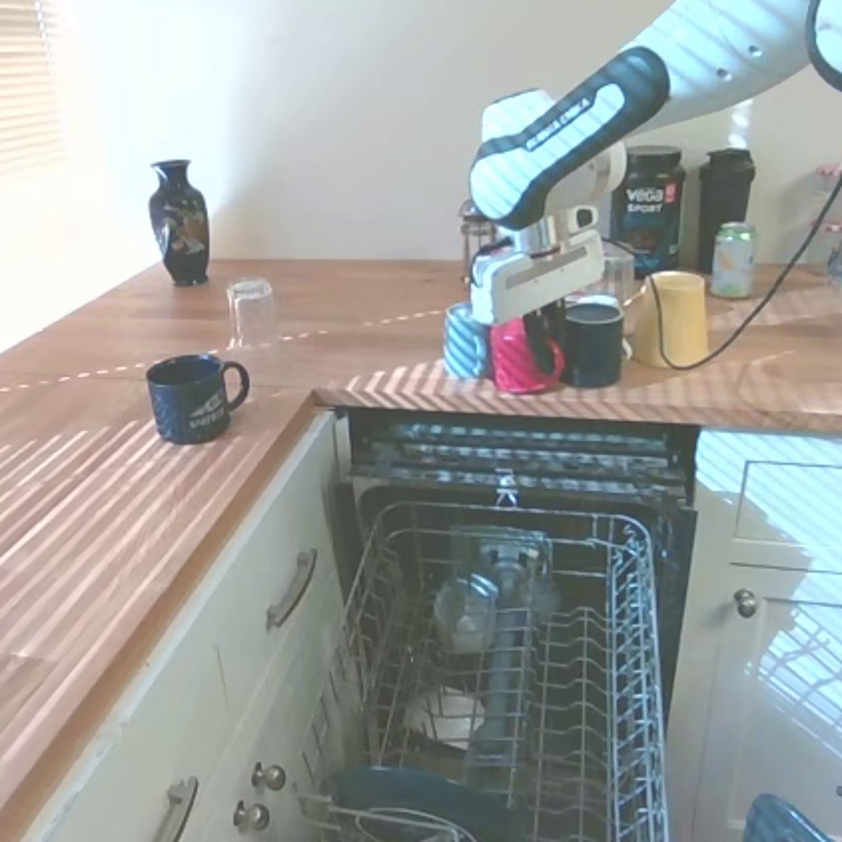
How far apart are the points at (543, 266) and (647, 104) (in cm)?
32.9
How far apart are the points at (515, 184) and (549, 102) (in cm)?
15.5
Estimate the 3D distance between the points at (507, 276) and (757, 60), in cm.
38.5
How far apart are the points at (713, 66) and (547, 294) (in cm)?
38.5
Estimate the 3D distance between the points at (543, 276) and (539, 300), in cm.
3.0
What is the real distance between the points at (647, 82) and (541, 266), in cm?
34.0
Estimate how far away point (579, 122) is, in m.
0.71
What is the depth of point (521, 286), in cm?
96.3
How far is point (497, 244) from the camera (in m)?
0.95
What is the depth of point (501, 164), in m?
0.79
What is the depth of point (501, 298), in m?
0.95
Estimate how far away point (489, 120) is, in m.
0.91
